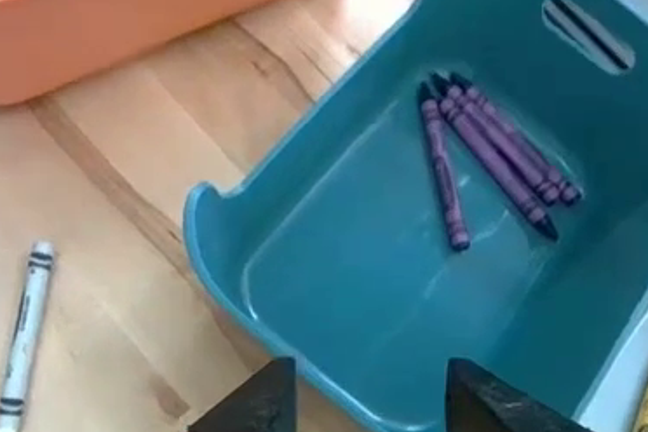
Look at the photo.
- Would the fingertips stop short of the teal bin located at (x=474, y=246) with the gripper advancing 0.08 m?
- yes
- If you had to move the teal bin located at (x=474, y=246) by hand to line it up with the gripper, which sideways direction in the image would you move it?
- left
